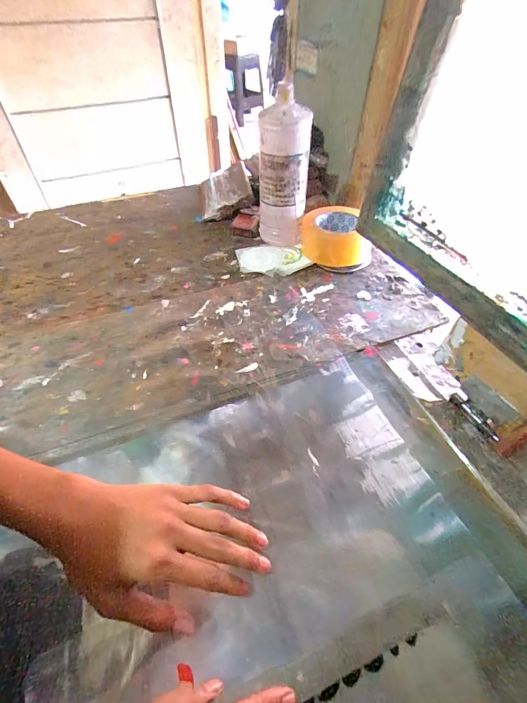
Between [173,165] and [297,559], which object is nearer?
[297,559]

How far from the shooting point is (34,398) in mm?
414

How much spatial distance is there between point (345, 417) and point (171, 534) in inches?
8.91

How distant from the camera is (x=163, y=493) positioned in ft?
0.943

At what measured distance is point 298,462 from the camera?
364 mm

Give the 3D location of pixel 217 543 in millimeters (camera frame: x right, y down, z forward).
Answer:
(-37, 155, 274)

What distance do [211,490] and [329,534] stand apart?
0.398ft

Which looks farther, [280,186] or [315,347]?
[280,186]

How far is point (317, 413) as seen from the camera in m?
0.400

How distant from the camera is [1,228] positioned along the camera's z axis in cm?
66.1

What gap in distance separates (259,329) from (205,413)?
0.490 ft

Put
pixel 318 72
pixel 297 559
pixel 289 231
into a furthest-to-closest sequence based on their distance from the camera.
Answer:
pixel 318 72
pixel 289 231
pixel 297 559

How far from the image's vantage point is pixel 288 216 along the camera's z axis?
59.0cm

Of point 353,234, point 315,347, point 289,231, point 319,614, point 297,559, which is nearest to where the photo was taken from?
point 319,614

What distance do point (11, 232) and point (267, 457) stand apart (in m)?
0.667

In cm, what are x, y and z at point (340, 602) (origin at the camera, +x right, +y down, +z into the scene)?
(6.4, 20.9, 28.1)

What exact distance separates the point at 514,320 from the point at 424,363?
1.125 feet

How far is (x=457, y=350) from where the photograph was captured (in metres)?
0.396

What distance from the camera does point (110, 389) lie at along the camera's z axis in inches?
16.77

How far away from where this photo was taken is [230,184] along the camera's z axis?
2.390 ft

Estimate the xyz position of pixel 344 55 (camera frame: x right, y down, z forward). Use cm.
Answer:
(15.3, -56.1, 64.1)

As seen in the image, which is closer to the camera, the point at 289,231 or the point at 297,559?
the point at 297,559

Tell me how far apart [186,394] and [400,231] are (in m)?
0.345
